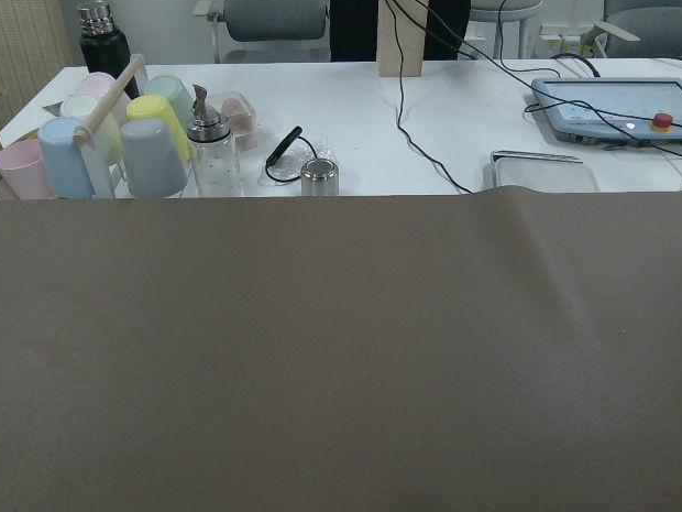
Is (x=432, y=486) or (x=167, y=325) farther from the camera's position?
(x=167, y=325)

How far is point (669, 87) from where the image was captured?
1000mm

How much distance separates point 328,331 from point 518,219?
0.259 m

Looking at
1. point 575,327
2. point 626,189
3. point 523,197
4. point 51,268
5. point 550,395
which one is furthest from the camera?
point 626,189

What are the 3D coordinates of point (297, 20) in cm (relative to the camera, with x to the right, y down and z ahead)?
(-17.4, -94.6, 206.0)

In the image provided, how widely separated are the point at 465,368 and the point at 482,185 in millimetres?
454

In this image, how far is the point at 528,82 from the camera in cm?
109.8

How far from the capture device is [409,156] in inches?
34.60

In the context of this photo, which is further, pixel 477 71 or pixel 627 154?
pixel 477 71

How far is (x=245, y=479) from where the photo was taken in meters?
0.354

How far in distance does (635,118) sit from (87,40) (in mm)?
921

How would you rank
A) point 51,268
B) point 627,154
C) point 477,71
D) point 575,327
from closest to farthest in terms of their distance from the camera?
point 575,327 < point 51,268 < point 627,154 < point 477,71

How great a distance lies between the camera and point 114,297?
1.591ft

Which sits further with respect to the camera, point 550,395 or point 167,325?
point 167,325

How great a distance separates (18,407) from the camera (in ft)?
1.299

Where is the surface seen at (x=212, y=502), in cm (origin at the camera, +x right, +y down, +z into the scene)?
(-8.6, 16.6, 34.2)

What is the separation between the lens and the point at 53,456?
14.43 inches

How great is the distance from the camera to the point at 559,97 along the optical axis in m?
0.971

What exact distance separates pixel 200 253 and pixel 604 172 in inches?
26.07

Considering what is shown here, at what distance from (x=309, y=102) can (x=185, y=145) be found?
409 mm

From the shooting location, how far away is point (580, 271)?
0.510 m

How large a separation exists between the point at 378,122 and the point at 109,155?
48.8cm

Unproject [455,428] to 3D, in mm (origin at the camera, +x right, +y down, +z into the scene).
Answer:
(86, 129, 383)
